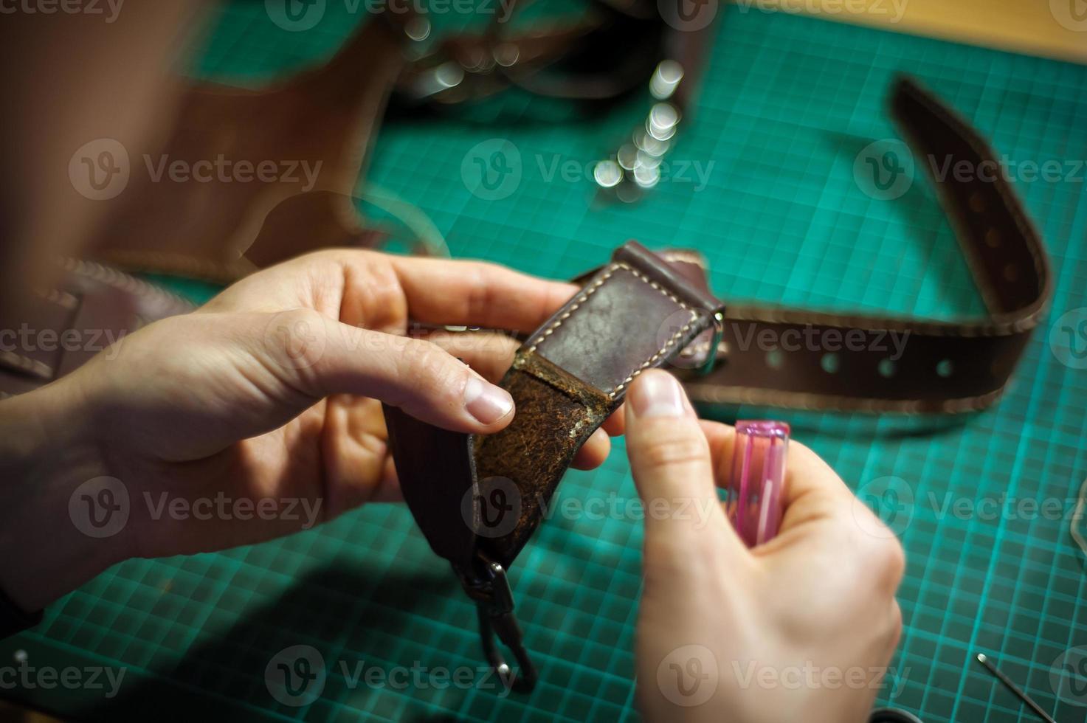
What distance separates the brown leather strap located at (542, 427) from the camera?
About 40.5cm.
